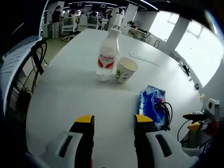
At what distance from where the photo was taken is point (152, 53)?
0.670 meters

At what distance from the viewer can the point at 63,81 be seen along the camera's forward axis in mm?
215

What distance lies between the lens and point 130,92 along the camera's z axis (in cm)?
26.6

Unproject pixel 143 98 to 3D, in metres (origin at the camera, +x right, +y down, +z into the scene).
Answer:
(0.100, 0.051, 0.237)

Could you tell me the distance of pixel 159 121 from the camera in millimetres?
165

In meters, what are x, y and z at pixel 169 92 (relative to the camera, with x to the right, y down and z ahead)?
(0.326, 0.052, 0.344)

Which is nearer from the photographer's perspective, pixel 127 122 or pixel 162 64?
pixel 127 122

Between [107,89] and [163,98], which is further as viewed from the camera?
[163,98]

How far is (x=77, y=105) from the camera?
0.610 ft

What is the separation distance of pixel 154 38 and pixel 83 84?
3.925 meters

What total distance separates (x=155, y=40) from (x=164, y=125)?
3.742 meters

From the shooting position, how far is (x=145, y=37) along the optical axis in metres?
2.382

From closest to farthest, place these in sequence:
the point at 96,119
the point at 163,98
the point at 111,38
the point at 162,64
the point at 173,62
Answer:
the point at 111,38 → the point at 96,119 → the point at 163,98 → the point at 162,64 → the point at 173,62

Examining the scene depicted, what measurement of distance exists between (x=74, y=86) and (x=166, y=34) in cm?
379.3

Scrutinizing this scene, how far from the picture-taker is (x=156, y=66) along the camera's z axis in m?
0.480

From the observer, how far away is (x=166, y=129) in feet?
0.586

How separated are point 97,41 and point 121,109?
0.493 meters
